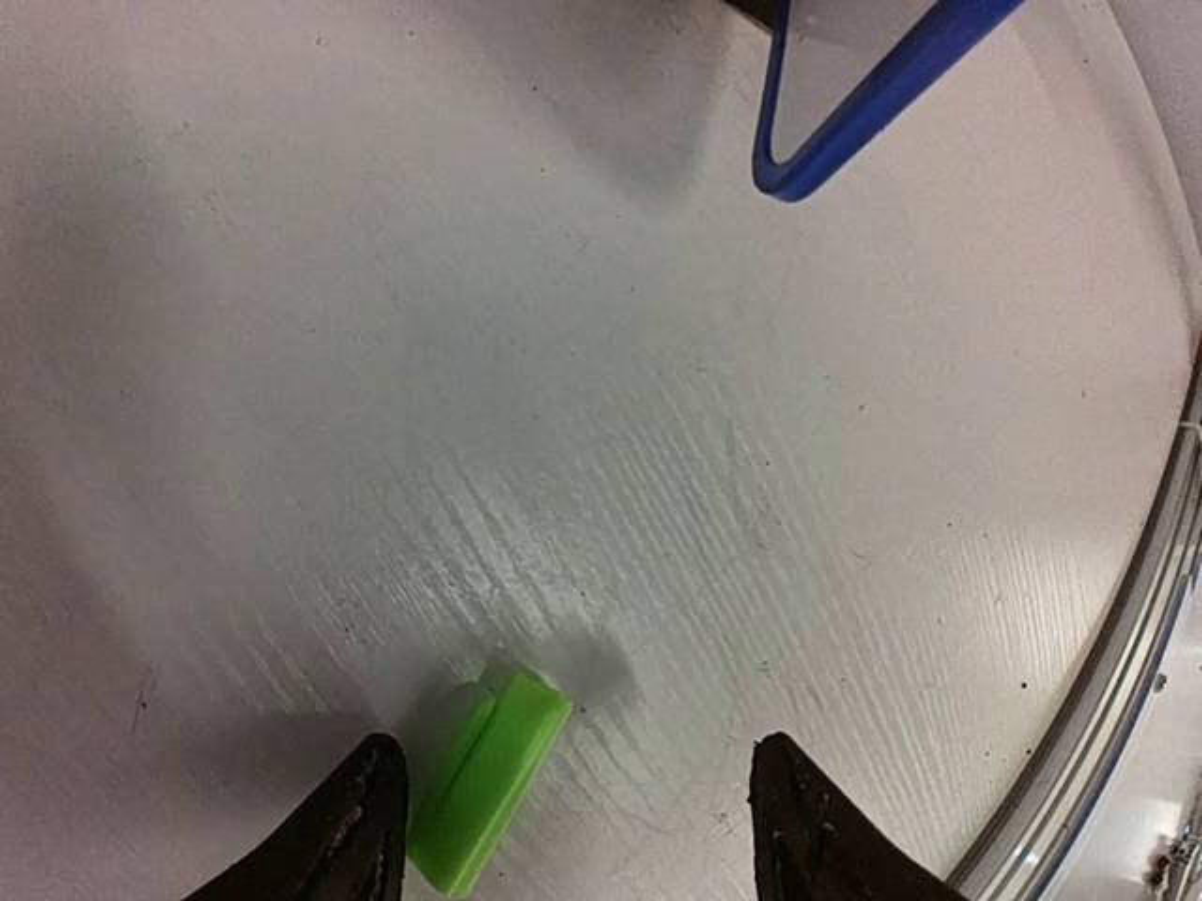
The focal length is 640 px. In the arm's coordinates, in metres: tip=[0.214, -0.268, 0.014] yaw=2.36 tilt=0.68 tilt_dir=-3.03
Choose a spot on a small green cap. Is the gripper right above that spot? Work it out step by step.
Small green cap: at (470, 806)
Where the gripper would land: (568, 747)
Gap right in the picture ≈ -0.017 m
Gap up in the picture ≈ -0.008 m
Picture right, in the arm's axes = (cos(yaw), sin(yaw)) = (cos(2.36), sin(2.36)) = (-0.710, 0.704)
Picture up, in the arm's axes = (-sin(yaw), cos(yaw)) = (-0.704, -0.710)
Move = gap right × picture right + gap up × picture up = -0.017 × (-0.710, 0.704) + (-0.008) × (-0.704, -0.710) = (0.018, -0.006) m
New position = tip + move = (0.214, -0.268) + (0.018, -0.006) = (0.232, -0.274) m
Length of the move = √(0.018² + (-0.006)²) = 0.019 m
Lined up (within 0.02 m)? 0.019 < 0.02, so yes
